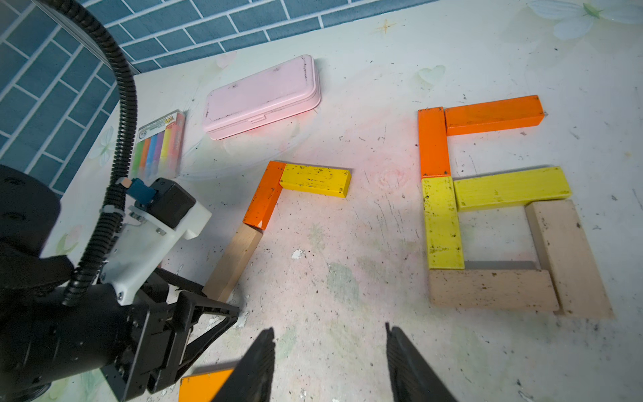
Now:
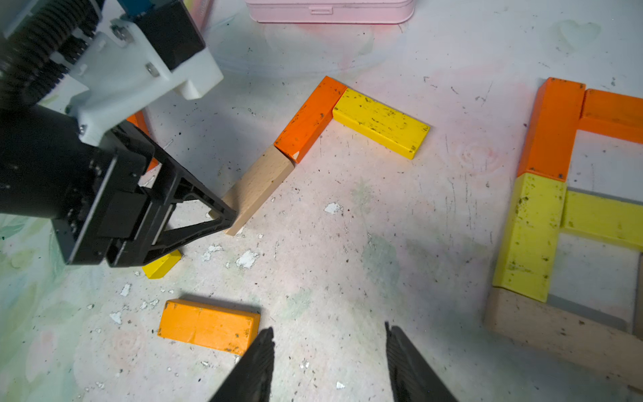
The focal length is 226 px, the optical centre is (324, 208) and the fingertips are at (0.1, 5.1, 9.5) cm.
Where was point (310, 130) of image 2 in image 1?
[266, 202]
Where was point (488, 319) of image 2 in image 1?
[431, 298]
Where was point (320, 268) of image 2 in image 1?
[298, 305]
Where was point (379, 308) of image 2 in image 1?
[350, 321]
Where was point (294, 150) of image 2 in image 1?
[258, 221]
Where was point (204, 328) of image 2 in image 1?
[214, 389]
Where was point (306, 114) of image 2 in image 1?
[261, 192]
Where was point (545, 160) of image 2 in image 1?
[432, 165]
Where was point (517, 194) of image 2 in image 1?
[422, 195]
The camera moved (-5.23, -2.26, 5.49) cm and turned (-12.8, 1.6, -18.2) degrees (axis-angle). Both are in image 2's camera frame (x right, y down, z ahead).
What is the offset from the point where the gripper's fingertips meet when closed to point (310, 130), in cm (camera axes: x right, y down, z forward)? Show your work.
In image 1: (266, 202)
Lens distortion: small
With the camera's turn undone = (266, 202) rotated by (12.8, -1.6, 18.2) degrees = (270, 131)
Shift in x = 270 − 310 = -40 px
Pixels from centre = 270 − 324 = -54 px
Depth = (focal length × move right − pixels from centre × move ahead) ÷ shift = (226 × (-5.23) − (-54) × 5.49) ÷ (-40) = (-1181.98 − (-296.46)) ÷ (-40) = -885.52 ÷ (-40) = 22.1 cm
Right of the camera ≈ -1.4 cm
Down from the camera ≈ -7.1 cm
Offset = (right, down, depth) − fingertips = (-1.4, -7.1, 22.1) − (0.1, 5.1, 9.5) = (-1.5, -12.2, 12.6) cm
Between the fingers? no
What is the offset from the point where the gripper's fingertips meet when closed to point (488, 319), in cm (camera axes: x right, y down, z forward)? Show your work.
In image 1: (431, 298)
Lens distortion: small
With the camera's turn undone = (431, 298) rotated by (12.8, -1.6, 18.2) degrees = (393, 268)
Shift in x = 393 − 488 = -95 px
Pixels from centre = 393 − 324 = 69 px
Depth = (focal length × move right − pixels from centre × move ahead) ÷ shift = (226 × (-5.23) − 69 × 5.49) ÷ (-95) = (-1181.98 − 378.81) ÷ (-95) = -1560.79 ÷ (-95) = 16.4 cm
Right of the camera ≈ 11.9 cm
Down from the camera ≈ 7.5 cm
Offset = (right, down, depth) − fingertips = (11.9, 7.5, 16.4) − (0.1, 5.1, 9.5) = (11.8, 2.4, 6.9) cm
Between the fingers? no
